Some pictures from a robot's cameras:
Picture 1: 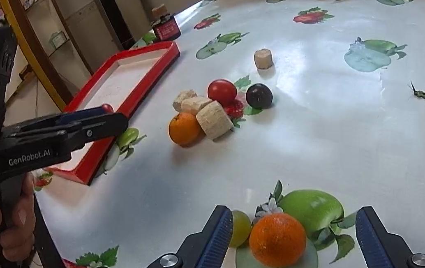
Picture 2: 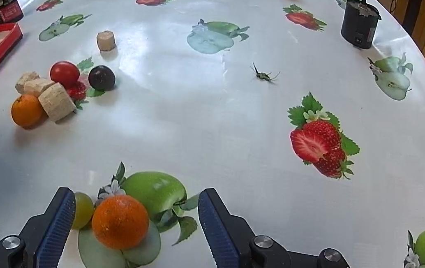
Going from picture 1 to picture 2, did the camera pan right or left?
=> right
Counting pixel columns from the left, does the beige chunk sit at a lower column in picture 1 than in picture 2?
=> no
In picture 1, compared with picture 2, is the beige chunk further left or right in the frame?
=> right
